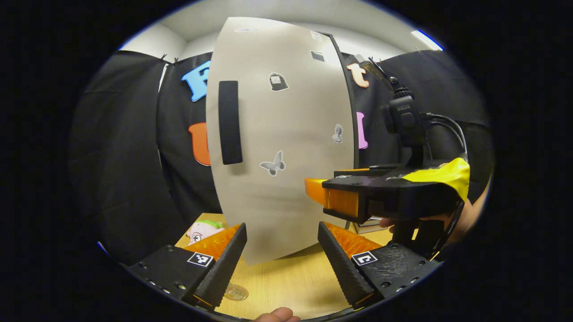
Out of point column 190, row 225 and the pink plush toy at column 203, row 230, closest to the camera is the pink plush toy at column 203, row 230.
The range from the camera to point column 195, row 157 is 0.719m.
The distance from point column 195, row 157 to the pink plush toy at column 203, row 230 is 0.472m.
Of point column 174, row 147 and point column 190, row 240, the shallower in depth is point column 190, row 240.
In camera coordinates, point column 164, row 166 has a depth of 0.673m.
Measured from the camera, point column 371, row 147 is 0.883m away.
Point column 376, row 82 appears at a camera distance of 0.792m.
